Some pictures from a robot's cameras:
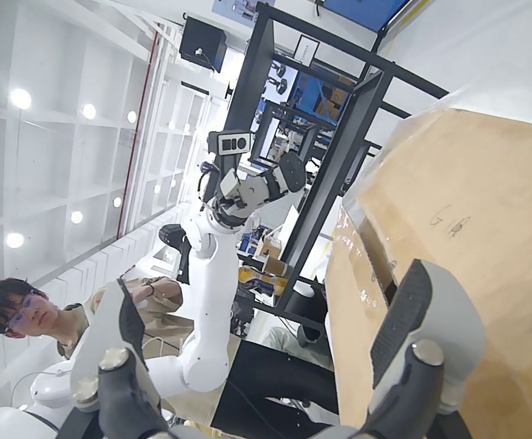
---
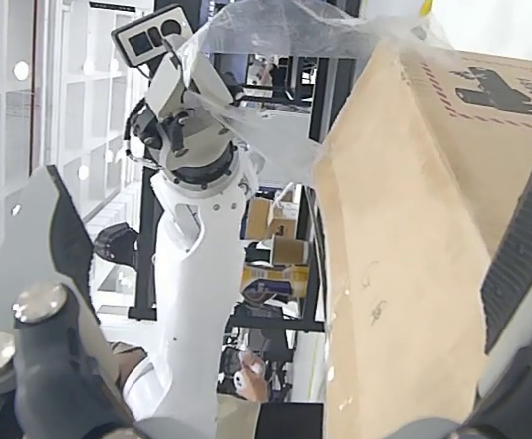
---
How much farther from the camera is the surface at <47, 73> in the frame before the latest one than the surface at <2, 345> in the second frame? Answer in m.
3.51 metres
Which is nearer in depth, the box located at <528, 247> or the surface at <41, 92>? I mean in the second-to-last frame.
The box located at <528, 247>
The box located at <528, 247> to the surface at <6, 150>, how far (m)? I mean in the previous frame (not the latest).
About 4.63 metres
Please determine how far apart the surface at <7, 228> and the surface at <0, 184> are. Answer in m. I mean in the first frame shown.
About 0.61 metres
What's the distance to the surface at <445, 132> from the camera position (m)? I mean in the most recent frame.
About 0.19 metres
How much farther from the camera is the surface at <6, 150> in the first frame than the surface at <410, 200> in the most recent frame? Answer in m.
3.20 metres
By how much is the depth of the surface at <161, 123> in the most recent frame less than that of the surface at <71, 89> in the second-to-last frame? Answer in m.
3.68 metres
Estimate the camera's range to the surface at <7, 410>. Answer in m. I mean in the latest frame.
About 0.09 metres
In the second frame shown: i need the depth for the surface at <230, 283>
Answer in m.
About 0.53 metres
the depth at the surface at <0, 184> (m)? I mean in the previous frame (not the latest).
About 3.42 metres
